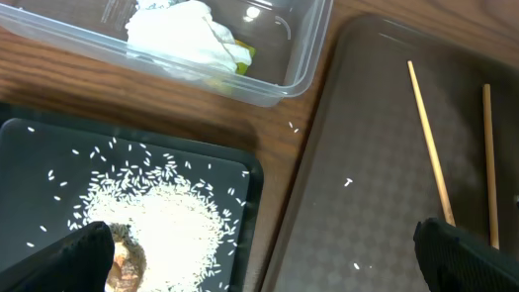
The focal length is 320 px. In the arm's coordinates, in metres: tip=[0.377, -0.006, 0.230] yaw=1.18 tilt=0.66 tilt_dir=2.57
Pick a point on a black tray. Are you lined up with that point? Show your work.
Black tray: pixel (11, 142)
Going straight down, the gripper lands at: (231, 200)
Error right in the picture ≈ -0.216 m
Error up in the picture ≈ 0.054 m
Picture right, in the arm's axes = (cos(yaw), sin(yaw)) = (cos(1.18), sin(1.18)) = (0.381, 0.925)
Picture up, in the arm's axes = (-sin(yaw), cos(yaw)) = (-0.925, 0.381)
Move = error right × picture right + error up × picture up = -0.216 × (0.381, 0.925) + 0.054 × (-0.925, 0.381) = (-0.132, -0.179) m
Target = tip + move = (0.377, -0.006) + (-0.132, -0.179) = (0.245, -0.185) m
Distance to move = √((-0.132)² + (-0.179)²) = 0.222 m
Lined up (within 0.02 m)? 0.222 ≥ 0.02, so no
